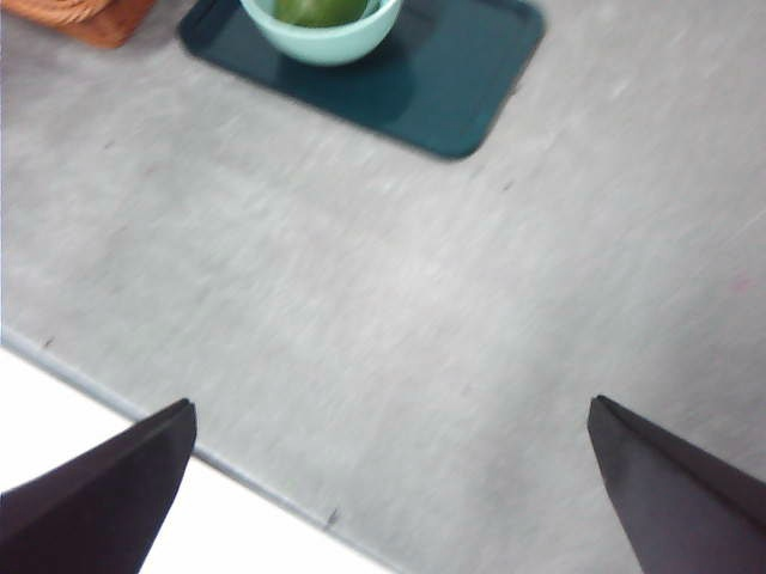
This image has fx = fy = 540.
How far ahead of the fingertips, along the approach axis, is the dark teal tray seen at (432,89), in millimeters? 334 millimeters.
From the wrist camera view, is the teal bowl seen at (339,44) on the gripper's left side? Yes.
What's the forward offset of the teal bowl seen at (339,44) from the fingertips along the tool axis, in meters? 0.309 meters.
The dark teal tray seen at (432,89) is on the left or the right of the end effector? Right.
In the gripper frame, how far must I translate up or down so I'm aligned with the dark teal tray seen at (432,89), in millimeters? Up by 63 millimeters.
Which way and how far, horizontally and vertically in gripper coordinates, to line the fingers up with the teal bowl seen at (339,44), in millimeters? Left by 38 millimeters, up by 92 millimeters.
